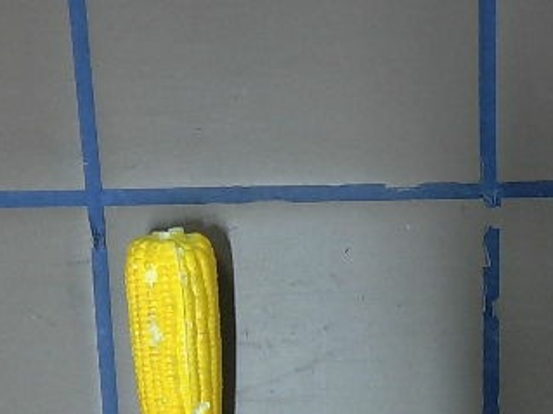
Question: Find the distance between the spot at pixel column 325, row 104 and the camera.
a. 19 inches
b. 80 inches
c. 39 inches
d. 9 inches
Answer: a

Question: What's the camera's distance to the spot at pixel column 382, row 208?
a. 12 inches
b. 19 inches
Answer: b

Question: What's the depth of the spot at pixel column 546, row 278 in this frame?
a. 80 inches
b. 39 inches
c. 19 inches
Answer: c

Question: Find the depth of the spot at pixel column 160, row 33.
a. 11 inches
b. 35 inches
c. 19 inches
Answer: c

Question: How far does the camera sit from the spot at pixel column 427, row 319?
a. 14 inches
b. 27 inches
c. 19 inches
d. 10 inches
Answer: c

Question: If I'm looking through this camera, how far away is the spot at pixel column 200, row 312?
a. 19 inches
b. 34 inches
Answer: a

Question: Camera distance of the spot at pixel column 253, row 286?
a. 20 inches
b. 13 inches
Answer: a

